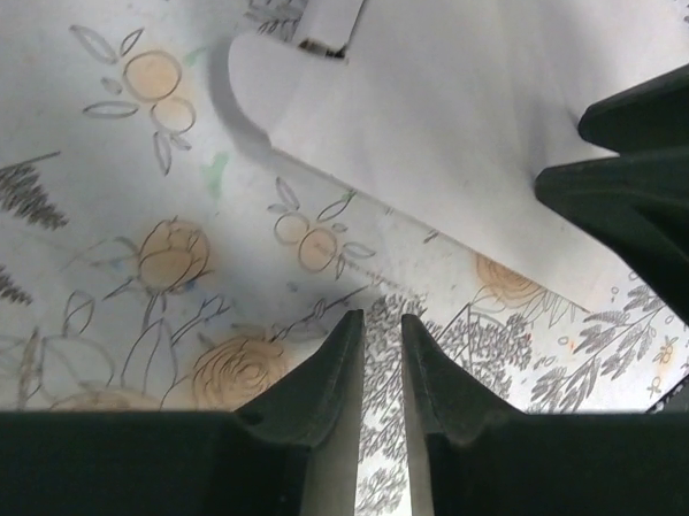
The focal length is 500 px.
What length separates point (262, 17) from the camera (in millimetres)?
133

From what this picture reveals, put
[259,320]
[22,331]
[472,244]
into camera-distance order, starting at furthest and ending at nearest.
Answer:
1. [472,244]
2. [259,320]
3. [22,331]

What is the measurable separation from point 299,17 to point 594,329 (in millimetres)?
163

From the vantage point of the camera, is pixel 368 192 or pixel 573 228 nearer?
pixel 368 192

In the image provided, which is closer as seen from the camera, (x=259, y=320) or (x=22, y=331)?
(x=22, y=331)

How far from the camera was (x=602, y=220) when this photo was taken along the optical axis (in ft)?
0.396

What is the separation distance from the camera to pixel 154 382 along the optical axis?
0.133 meters

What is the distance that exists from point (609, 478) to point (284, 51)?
0.422 feet

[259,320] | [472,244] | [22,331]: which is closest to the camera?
[22,331]

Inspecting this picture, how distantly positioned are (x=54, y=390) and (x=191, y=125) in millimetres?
72

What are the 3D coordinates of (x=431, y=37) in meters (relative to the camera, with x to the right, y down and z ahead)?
(0.026, -0.066, 0.146)

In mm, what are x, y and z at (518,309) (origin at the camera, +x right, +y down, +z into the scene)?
(65, 19, 180)

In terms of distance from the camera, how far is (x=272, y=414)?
78mm

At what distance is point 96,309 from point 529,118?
0.142 m

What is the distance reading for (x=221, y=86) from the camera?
0.430ft

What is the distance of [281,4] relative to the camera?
0.134 metres

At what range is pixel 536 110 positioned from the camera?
164 millimetres

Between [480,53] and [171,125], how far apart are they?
95mm

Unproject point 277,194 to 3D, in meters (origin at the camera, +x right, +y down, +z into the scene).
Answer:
(-0.018, -0.018, 0.140)

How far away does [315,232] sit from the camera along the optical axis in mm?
146

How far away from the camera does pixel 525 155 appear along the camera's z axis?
16.5cm

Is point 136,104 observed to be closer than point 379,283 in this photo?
Yes
